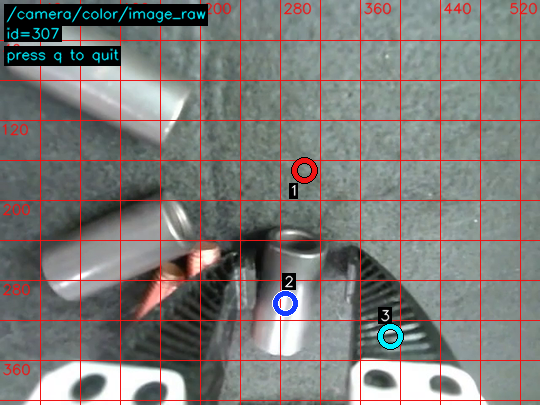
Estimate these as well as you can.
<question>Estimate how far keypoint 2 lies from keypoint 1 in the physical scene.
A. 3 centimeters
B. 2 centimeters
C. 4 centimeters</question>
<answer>C. 4 centimeters</answer>
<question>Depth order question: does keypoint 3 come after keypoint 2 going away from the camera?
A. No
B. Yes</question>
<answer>A. No</answer>
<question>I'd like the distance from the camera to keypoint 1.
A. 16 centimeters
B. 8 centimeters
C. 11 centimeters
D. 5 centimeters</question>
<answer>C. 11 centimeters</answer>
